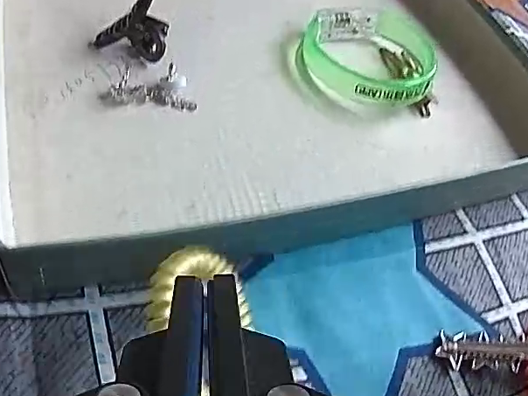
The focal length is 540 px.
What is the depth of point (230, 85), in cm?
26.5
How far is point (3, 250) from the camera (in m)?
0.155
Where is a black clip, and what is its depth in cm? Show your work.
Pixel: (139, 29)
Edges: (124, 15), (163, 54)
Apparent span = sqrt((163 - 124)^2 + (54 - 15)^2) = 55 px
Physical span ≈ 2.7 cm
Distance from the camera = focal length * physical span / apparent span = 540 * 2.7 / 55 = 26.5 cm
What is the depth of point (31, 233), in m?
0.196
